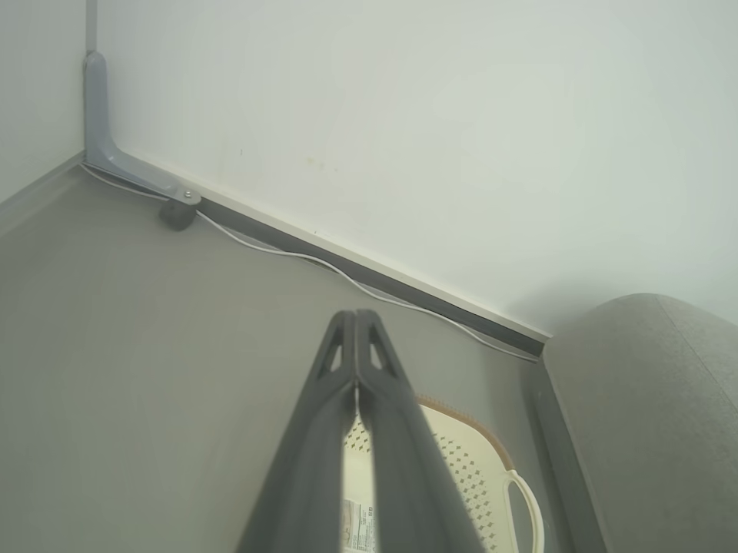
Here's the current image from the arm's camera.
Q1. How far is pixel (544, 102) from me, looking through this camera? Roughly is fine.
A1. 58 cm

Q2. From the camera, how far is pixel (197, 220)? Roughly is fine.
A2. 75 cm

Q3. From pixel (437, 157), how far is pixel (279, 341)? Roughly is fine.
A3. 42 cm

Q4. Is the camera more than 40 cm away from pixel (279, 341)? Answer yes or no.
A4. Yes

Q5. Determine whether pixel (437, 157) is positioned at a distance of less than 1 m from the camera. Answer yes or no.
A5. Yes

